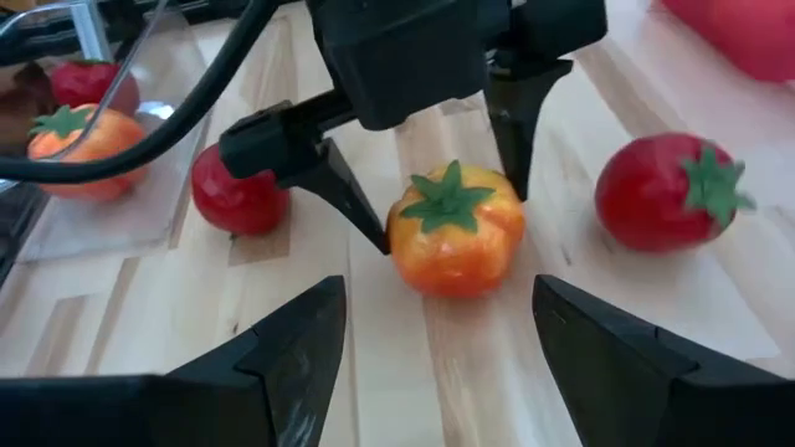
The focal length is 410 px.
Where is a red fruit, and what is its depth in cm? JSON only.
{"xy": [668, 199], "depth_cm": 20.8}
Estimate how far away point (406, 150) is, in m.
0.334
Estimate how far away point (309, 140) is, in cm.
19.6
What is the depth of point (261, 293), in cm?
27.6
